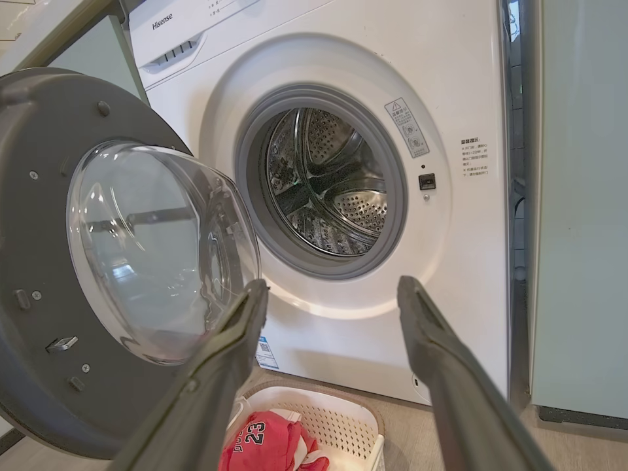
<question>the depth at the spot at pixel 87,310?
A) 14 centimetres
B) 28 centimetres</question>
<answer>B) 28 centimetres</answer>
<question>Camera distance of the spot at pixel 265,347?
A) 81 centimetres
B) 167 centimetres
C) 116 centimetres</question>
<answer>A) 81 centimetres</answer>
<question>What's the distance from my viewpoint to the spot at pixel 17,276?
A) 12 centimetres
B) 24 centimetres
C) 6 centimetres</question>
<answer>B) 24 centimetres</answer>
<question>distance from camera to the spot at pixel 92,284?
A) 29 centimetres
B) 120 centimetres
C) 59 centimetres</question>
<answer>A) 29 centimetres</answer>
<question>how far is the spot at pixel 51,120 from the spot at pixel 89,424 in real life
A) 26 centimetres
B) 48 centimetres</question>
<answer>A) 26 centimetres</answer>
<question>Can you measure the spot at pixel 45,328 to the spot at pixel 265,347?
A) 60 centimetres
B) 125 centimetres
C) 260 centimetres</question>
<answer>A) 60 centimetres</answer>
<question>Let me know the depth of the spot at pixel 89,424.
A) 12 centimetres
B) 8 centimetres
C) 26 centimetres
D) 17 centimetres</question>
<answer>C) 26 centimetres</answer>
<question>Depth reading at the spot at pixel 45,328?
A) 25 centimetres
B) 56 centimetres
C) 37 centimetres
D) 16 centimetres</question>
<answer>A) 25 centimetres</answer>
